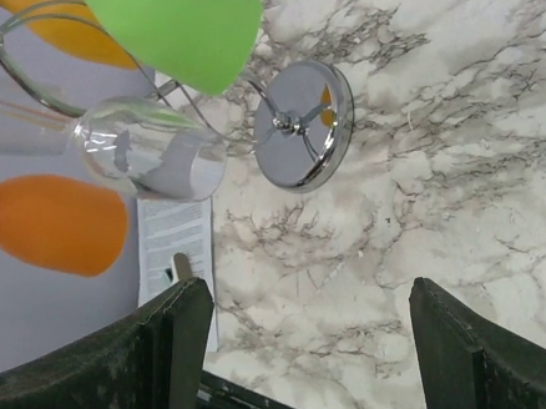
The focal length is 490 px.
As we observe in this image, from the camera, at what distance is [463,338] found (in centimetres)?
8.8

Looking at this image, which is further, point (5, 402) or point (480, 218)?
point (480, 218)

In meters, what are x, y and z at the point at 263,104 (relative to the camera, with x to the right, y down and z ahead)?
(-0.010, -0.119, 0.592)

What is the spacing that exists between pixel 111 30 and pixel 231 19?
0.073 m

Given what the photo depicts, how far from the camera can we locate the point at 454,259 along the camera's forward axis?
1.304 feet

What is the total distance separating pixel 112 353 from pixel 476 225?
0.354 metres

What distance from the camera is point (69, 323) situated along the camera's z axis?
81.5 centimetres

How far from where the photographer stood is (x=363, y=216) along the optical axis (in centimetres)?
47.9

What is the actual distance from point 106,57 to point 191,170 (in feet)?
0.663

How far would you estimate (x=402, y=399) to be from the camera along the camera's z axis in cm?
42.4

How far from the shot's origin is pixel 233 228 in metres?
0.648

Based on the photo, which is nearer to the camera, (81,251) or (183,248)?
(81,251)

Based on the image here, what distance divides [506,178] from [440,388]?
311 mm

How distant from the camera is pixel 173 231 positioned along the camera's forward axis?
2.487 feet

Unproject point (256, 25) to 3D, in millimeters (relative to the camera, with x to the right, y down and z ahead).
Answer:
(-11, -119, 333)

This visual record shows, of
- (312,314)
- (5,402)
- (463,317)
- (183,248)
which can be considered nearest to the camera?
(5,402)

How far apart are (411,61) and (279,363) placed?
1.163ft

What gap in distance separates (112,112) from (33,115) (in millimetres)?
47

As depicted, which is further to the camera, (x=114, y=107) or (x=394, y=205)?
(x=394, y=205)

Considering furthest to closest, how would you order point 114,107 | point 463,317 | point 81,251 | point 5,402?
point 81,251
point 114,107
point 463,317
point 5,402

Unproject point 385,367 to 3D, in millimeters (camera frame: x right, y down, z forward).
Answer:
(105, 152, 441)

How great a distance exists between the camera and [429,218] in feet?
1.380

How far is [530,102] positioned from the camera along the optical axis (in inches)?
14.21
